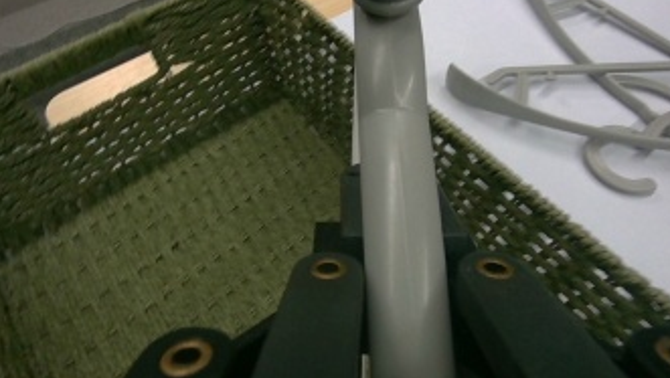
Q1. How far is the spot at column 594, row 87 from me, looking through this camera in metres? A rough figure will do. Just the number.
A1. 0.40

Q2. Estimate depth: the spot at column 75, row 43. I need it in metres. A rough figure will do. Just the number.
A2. 0.26

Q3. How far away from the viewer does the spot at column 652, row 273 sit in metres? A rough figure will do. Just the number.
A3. 0.31

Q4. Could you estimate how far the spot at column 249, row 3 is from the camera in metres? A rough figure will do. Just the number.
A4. 0.32

